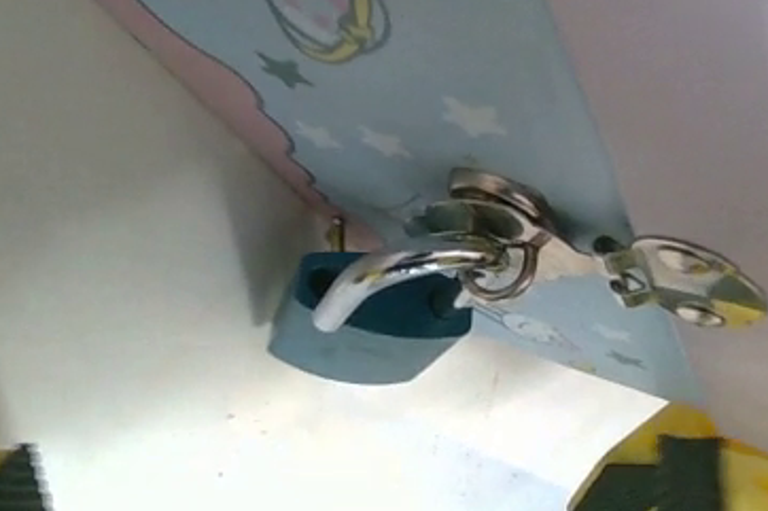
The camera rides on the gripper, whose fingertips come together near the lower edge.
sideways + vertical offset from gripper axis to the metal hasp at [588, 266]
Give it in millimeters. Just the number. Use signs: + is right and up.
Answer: +28, +21
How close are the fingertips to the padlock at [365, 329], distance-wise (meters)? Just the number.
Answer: 0.023
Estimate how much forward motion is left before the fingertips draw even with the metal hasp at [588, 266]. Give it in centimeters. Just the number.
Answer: 1.4
